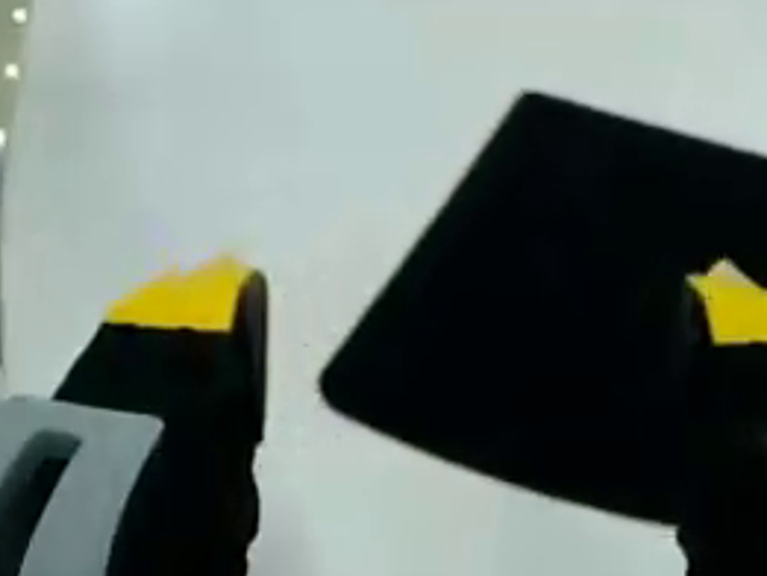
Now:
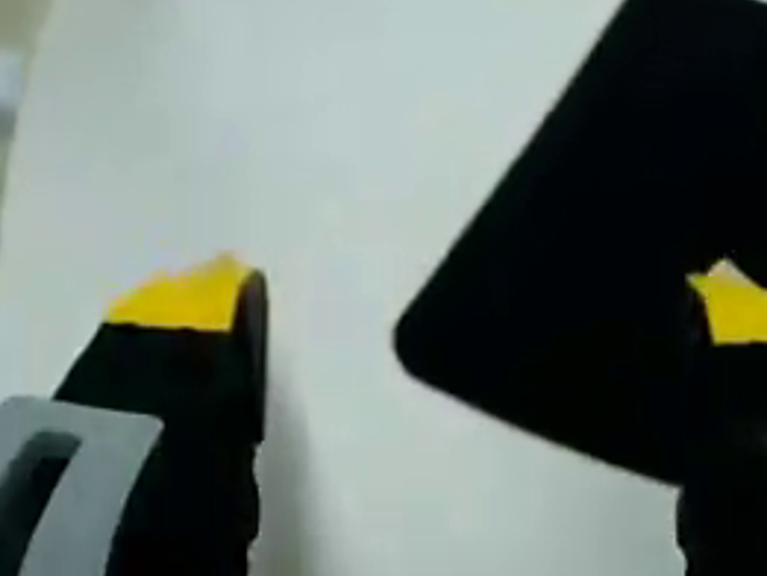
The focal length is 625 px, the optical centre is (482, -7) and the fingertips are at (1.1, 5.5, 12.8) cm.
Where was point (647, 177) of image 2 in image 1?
[520, 266]
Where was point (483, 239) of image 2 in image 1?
[391, 310]
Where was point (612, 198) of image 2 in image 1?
[491, 282]
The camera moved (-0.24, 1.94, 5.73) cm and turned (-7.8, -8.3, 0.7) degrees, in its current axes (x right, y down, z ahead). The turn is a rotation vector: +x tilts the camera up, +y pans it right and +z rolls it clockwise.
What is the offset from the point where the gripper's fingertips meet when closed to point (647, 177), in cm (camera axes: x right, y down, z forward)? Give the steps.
Same point in image 1: (520, 266)
Lens distortion: too large to triangulate
Depth by eye ≈ 20.1 cm
Right of the camera ≈ 5.6 cm
Down from the camera ≈ 6.3 cm
Offset = (right, down, depth) - fingertips = (5.6, 6.3, 20.1) - (1.1, 5.5, 12.8) = (4.5, 0.8, 7.3) cm
Would the fingertips close on that exact spot? no
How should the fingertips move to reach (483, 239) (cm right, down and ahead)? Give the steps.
Same point in image 1: (391, 310)
Lens distortion: too large to triangulate
Depth by eye ≈ 17.6 cm
Right of the camera ≈ 0.0 cm
Down from the camera ≈ 7.3 cm
Offset = (right, down, depth) - fingertips = (0.0, 7.3, 17.6) - (1.1, 5.5, 12.8) = (-1.1, 1.8, 4.8) cm
Would the fingertips close on that exact spot? no
